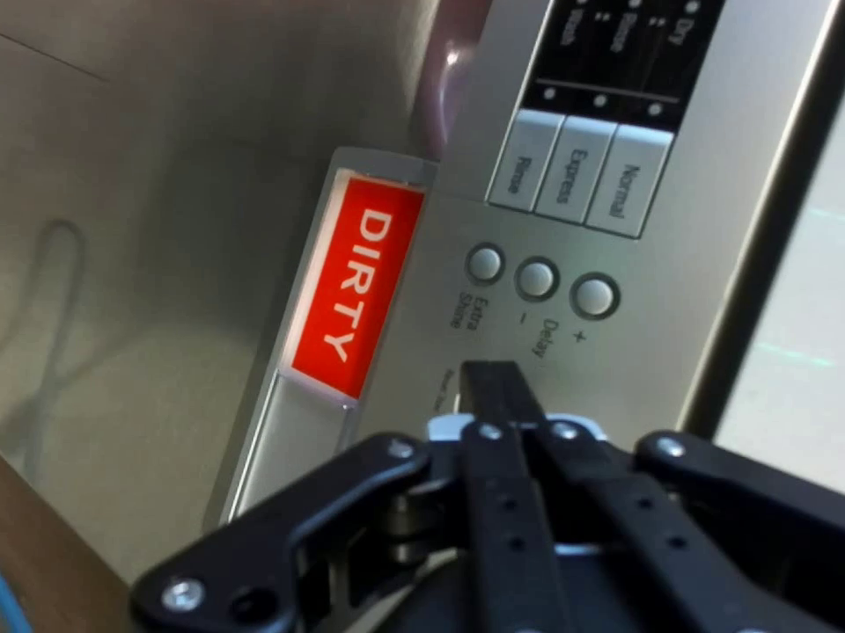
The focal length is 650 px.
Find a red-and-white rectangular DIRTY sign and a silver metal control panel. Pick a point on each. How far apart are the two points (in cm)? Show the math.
Red-and-white rectangular DIRTY sign: pixel (357, 287), depth ≈ 23.9 cm
Silver metal control panel: pixel (672, 272), depth ≈ 17.2 cm
Difference across the image ≈ 8.6 cm
Depth difference = 23.9 − 17.2 = 6.7 cm
Total distance = √(difference across the image² + depth difference²) = √(8.6² + 6.7²) = 10.9 cm
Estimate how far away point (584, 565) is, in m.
0.093
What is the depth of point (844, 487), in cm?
15.2
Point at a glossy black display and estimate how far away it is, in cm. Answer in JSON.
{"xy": [620, 53], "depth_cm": 18.5}
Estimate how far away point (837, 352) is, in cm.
15.4
